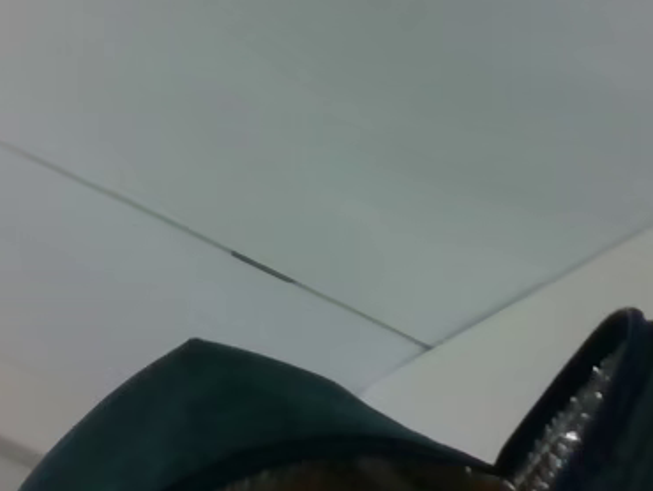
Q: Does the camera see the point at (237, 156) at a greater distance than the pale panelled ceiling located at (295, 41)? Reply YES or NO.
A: YES.
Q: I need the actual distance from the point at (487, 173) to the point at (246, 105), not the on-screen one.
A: 11.4 cm.
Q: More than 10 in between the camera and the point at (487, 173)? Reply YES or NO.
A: YES.
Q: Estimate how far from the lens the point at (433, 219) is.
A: 52.6 cm.
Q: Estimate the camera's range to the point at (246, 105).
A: 47.9 cm.
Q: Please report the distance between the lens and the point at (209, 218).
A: 58.0 cm.
